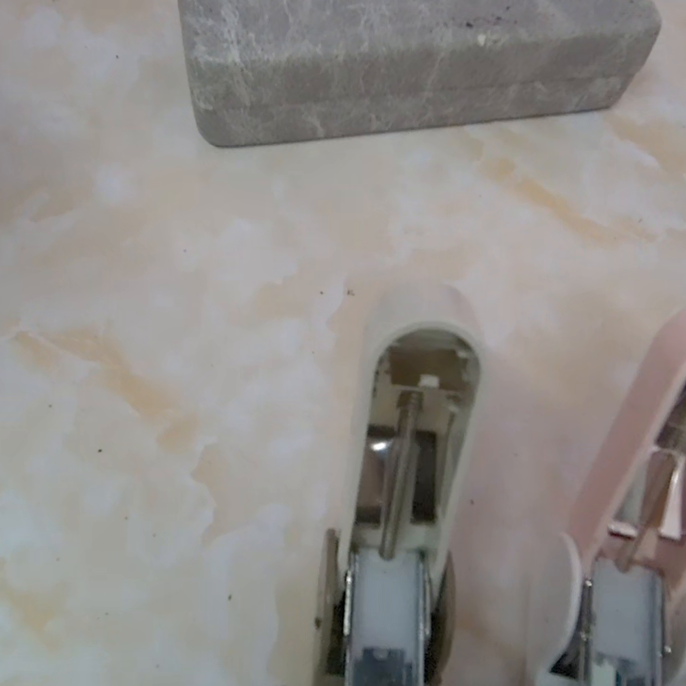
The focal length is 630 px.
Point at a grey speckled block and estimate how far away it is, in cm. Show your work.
Location: (405, 23)
Edges: (184, 40), (652, 4)
Apparent span = sqrt((652 - 184)**2 + (40 - 4)**2) = 469 px
Real span ~ 15.7 cm
Depth = focal length * real span / apparent span = 630 * 15.7 / 469 = 21.1 cm
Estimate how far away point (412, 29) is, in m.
0.20
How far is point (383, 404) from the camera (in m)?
0.11
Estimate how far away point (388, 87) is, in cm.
20.8
